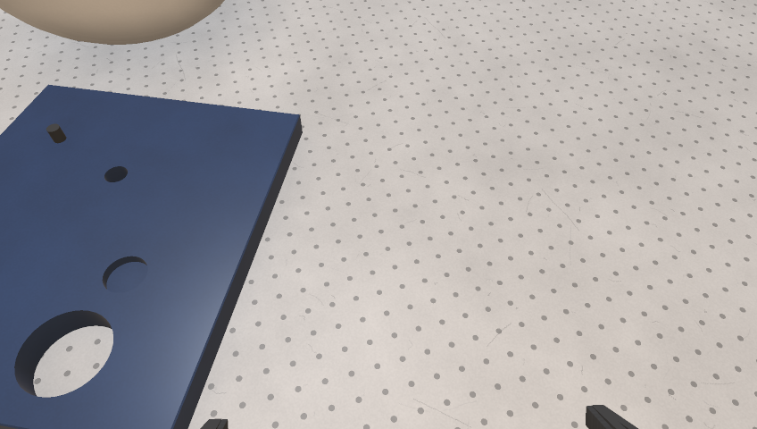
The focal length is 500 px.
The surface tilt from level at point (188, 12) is 56 degrees.
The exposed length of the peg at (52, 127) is 0.7 cm.
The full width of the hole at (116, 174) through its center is 1.0 cm.
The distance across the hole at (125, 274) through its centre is 1.6 cm.
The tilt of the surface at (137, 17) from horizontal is 67 degrees.
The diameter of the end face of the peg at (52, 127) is 0.6 cm.
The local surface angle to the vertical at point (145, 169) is 90 degrees.
